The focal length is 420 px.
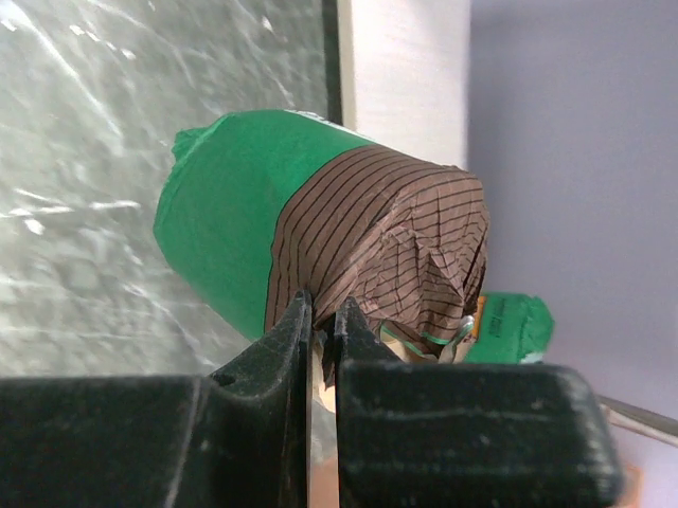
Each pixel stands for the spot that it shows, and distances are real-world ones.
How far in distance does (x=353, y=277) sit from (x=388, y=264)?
1.8 cm

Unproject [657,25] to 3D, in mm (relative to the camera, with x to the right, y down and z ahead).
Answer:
(307, -223, 409)

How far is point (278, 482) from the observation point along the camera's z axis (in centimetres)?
6.1

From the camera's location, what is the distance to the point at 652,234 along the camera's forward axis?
1.440 feet

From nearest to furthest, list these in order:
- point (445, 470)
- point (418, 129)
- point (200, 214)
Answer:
point (445, 470) < point (200, 214) < point (418, 129)

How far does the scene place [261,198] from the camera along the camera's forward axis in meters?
0.160

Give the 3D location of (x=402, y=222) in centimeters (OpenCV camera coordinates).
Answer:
(1.9, -1.0, 14.1)

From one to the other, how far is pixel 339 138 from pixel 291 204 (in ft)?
0.128

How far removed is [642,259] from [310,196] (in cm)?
45.0

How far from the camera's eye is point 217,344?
360 millimetres

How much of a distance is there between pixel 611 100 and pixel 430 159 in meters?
0.204

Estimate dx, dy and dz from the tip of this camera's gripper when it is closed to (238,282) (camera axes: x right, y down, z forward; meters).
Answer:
(-0.040, -0.004, 0.017)

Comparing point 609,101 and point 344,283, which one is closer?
point 344,283

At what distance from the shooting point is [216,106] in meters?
0.331

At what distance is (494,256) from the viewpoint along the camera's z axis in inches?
21.81

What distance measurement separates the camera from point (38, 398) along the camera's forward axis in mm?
32

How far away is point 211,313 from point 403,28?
0.313 metres

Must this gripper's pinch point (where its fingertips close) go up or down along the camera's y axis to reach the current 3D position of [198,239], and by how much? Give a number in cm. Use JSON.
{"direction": "up", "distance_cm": 2.2}

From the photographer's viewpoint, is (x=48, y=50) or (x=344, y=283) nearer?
(x=344, y=283)

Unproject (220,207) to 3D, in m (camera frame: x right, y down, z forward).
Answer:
(-0.052, -0.018, 0.172)

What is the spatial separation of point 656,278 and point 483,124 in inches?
10.43

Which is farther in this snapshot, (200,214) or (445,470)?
(200,214)

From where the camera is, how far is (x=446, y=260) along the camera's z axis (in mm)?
159

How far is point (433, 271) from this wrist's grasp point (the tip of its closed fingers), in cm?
3.8

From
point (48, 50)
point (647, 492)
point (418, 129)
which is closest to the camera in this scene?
point (48, 50)

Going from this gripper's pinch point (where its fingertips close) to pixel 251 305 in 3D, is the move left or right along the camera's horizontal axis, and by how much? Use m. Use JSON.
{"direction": "left", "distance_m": 0.034}

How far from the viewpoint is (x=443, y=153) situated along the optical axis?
0.467 meters
